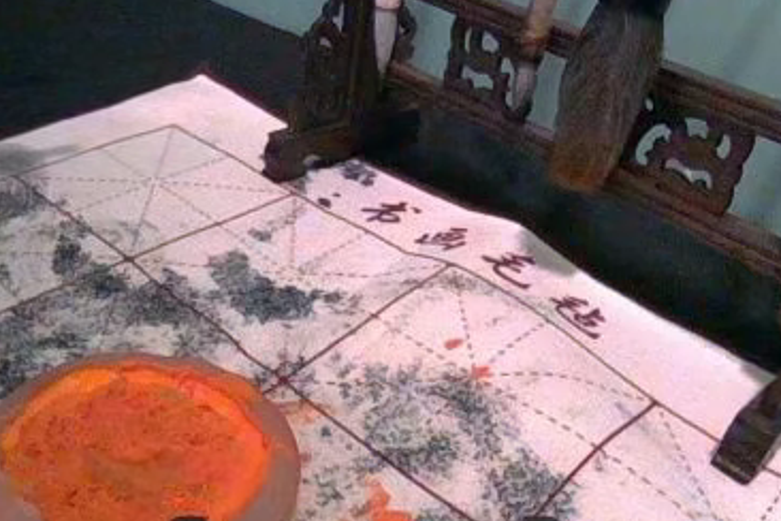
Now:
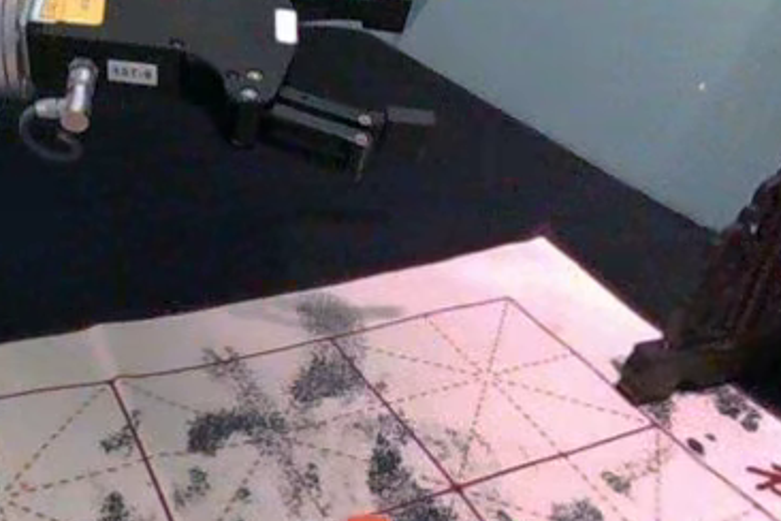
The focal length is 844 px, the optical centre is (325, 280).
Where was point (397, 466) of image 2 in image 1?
[77, 253]
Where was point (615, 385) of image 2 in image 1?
[262, 171]
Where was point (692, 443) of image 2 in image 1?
[321, 200]
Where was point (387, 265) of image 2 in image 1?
[64, 115]
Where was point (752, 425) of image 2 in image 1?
[369, 182]
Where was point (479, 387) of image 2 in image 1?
[147, 190]
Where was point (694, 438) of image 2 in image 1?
[323, 197]
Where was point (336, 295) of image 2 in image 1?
[17, 144]
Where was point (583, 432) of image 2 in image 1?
[235, 206]
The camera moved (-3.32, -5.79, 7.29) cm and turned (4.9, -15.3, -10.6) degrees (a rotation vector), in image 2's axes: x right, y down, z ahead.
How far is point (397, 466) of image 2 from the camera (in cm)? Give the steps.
Match in image 1: (77, 253)
Lens distortion: small
Without the rotation = (77, 253) rotated by (-4.9, 15.3, 10.6) degrees = (310, 302)
Shift in y = 302 - 466 = -164 px
Pixels from centre = 302 - 280 = 22 px
Depth = (focal length * move down - pixels from centre * move ahead) / shift = (844 * (-5.79) - 22 * 7.29) / (-164) = (-4886.76 - 160.38) / (-164) = -5047.14 / (-164) = 30.8 cm
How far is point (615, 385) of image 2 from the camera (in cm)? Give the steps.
Match in image 1: (262, 171)
Lens distortion: small
Without the rotation = (262, 171) rotated by (-4.9, 15.3, 10.6) degrees = (503, 254)
Shift in y = 254 - 385 = -131 px
Pixels from centre = 254 - 280 = -26 px
Depth = (focal length * move down - pixels from centre * move ahead) / shift = (844 * (-5.79) - (-26) * 7.29) / (-131) = (-4886.76 - (-189.54)) / (-131) = -4697.22 / (-131) = 35.9 cm
